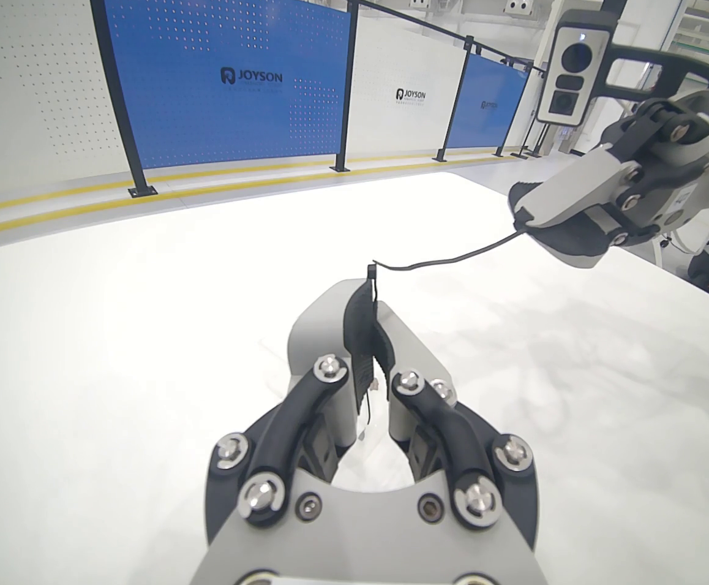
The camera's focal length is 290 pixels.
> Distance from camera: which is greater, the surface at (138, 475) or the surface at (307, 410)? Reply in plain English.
Looks like the surface at (138, 475).
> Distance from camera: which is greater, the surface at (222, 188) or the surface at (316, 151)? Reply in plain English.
Looks like the surface at (316, 151).
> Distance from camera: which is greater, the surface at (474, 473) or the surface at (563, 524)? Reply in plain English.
Looks like the surface at (563, 524).
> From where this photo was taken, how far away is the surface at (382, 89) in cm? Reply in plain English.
Around 261.6 cm.
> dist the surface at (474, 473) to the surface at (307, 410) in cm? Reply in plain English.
Roughly 4.3 cm in a straight line.
